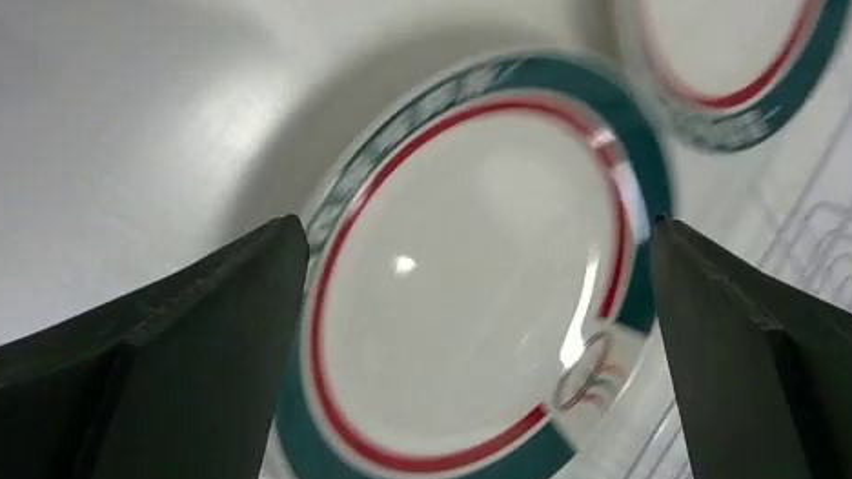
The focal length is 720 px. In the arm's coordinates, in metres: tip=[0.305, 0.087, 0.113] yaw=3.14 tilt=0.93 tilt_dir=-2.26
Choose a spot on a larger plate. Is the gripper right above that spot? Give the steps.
Larger plate: at (476, 325)
Where the gripper would land: (280, 155)
Gap right in the picture ≈ 0.079 m
Gap up in the picture ≈ -0.085 m
Picture right, in the arm's axes = (cos(yaw), sin(yaw)) = (cos(3.14), sin(3.14)) = (-1.000, 0.002)
Picture up, in the arm's axes = (-sin(yaw), cos(yaw)) = (-0.002, -1.000)
Move = gap right × picture right + gap up × picture up = 0.079 × (-1.000, 0.002) + (-0.085) × (-0.002, -1.000) = (-0.079, 0.085) m
Goal = tip + move = (0.305, 0.087) + (-0.079, 0.085) = (0.226, 0.172) m
Length of the move = √((-0.079)² + 0.085²) = 0.116 m
Lined up (within 0.02 m)? 0.116 ≥ 0.02, so no
